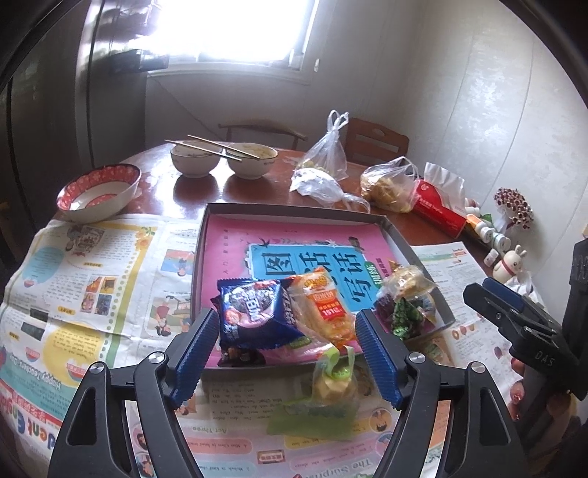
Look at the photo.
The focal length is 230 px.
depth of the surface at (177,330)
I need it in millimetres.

196 millimetres

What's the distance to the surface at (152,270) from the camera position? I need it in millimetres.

239 millimetres

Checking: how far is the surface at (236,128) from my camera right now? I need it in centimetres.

111.5 centimetres

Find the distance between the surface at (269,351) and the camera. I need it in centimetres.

18.1 centimetres

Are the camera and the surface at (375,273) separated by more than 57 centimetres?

no

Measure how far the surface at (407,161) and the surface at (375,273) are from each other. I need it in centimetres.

34.9 centimetres

